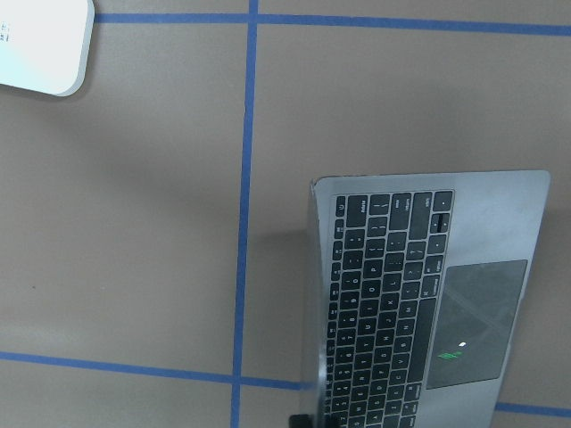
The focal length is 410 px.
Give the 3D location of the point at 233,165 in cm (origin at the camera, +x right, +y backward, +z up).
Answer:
(-5.7, -45.4, 5.5)

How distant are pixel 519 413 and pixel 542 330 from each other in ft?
0.316

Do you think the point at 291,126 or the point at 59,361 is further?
the point at 59,361

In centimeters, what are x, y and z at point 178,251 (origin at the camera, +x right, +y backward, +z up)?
(-12.1, -47.2, -4.0)

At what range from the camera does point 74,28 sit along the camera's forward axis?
445 mm

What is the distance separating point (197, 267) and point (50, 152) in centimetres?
21.5

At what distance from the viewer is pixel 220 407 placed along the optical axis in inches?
19.10

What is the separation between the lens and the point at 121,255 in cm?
48.0

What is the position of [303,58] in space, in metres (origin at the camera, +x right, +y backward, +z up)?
(0.019, -0.437, 0.166)

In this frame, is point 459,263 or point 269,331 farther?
point 269,331

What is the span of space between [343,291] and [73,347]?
34.5 cm

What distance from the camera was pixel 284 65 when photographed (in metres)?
0.439

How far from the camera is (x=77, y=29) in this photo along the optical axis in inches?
17.55

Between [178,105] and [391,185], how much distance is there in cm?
25.3

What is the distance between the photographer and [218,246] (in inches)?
18.35

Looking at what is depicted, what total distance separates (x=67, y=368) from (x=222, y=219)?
268mm

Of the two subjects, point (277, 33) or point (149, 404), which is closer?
point (277, 33)

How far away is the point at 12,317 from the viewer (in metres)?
0.501

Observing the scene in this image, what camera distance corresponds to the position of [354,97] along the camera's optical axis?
433 mm

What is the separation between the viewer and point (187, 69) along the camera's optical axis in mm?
452

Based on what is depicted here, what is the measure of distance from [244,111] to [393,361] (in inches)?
11.74

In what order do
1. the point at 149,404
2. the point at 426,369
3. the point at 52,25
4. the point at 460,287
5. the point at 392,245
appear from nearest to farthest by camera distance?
the point at 392,245 → the point at 460,287 → the point at 426,369 → the point at 52,25 → the point at 149,404

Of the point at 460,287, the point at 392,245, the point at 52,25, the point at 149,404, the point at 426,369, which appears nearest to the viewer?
the point at 392,245
